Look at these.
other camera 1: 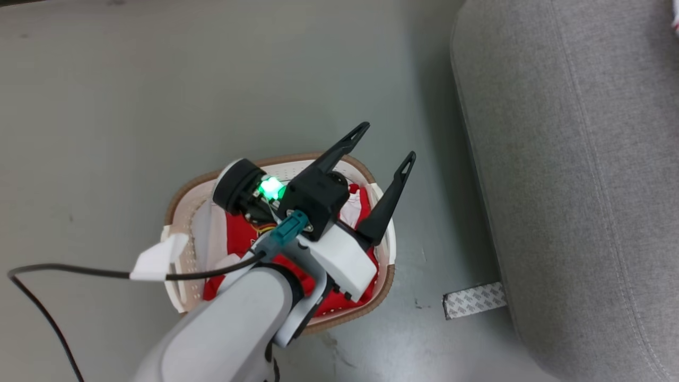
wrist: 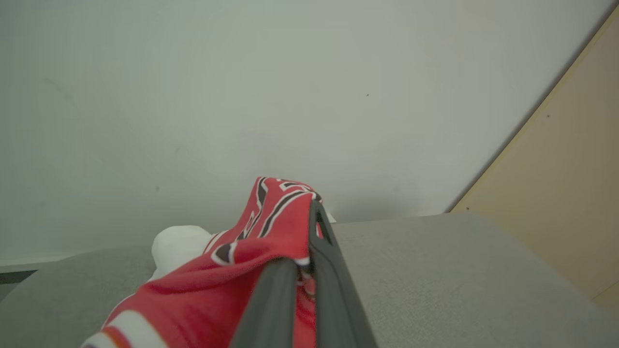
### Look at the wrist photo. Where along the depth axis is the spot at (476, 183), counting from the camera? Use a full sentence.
By my estimate, the spot at (476, 183) is 34.0 in from the camera.

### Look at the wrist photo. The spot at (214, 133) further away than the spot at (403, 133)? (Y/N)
N.

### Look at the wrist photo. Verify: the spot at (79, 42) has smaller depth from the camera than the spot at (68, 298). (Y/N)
N.

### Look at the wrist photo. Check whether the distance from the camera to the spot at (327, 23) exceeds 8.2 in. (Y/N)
Y.

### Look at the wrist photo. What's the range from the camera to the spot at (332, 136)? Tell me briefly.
The spot at (332, 136) sits 20.1 in from the camera.

